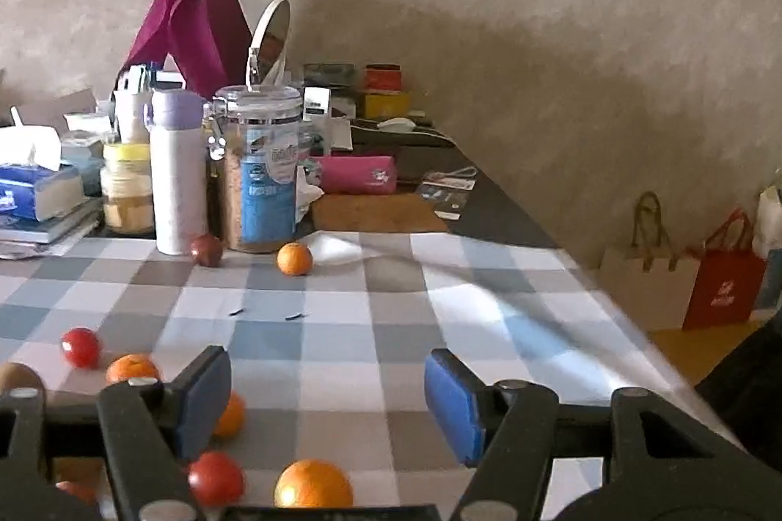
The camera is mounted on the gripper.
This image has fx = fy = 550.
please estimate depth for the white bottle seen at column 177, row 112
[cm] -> 59.6cm
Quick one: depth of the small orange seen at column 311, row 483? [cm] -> 27.9cm
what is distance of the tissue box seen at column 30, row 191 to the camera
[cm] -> 66.3cm
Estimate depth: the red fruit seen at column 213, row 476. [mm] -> 290mm
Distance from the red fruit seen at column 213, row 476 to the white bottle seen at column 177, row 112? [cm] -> 42.4cm
